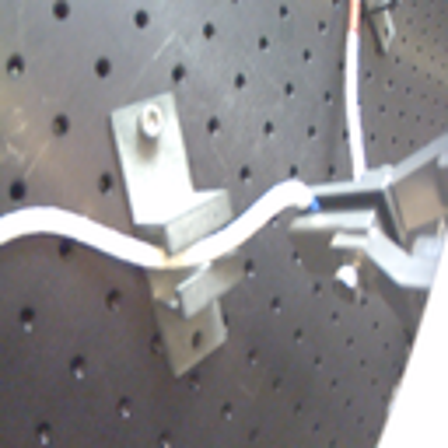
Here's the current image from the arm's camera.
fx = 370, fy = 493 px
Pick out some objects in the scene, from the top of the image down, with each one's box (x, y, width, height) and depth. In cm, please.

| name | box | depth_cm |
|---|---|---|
| silver metal bracket | [112, 94, 133, 284] | 14.6 |
| silver metal bolt | [140, 105, 24, 35] | 14.5 |
| white cable | [0, 182, 315, 88] | 11.5 |

